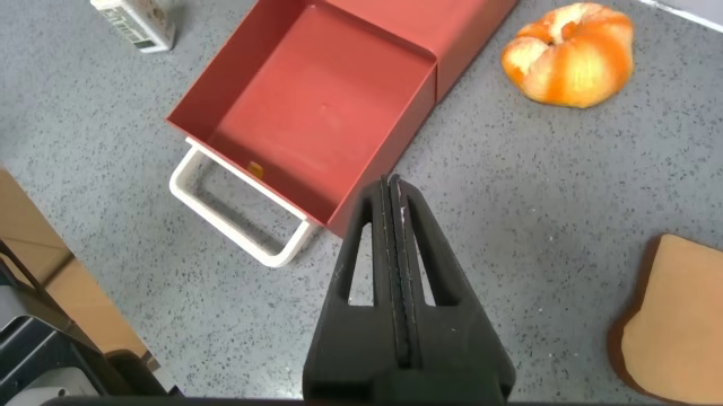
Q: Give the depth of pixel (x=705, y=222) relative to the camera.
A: The camera is 286 millimeters from pixel (x=705, y=222).
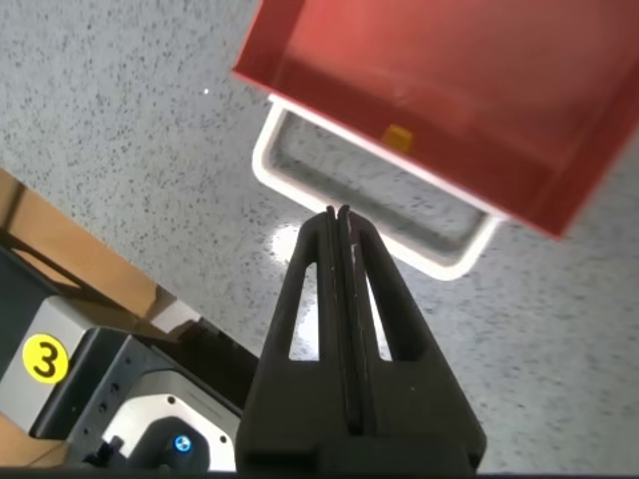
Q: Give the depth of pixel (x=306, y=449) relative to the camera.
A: The camera is 63 millimeters from pixel (x=306, y=449).
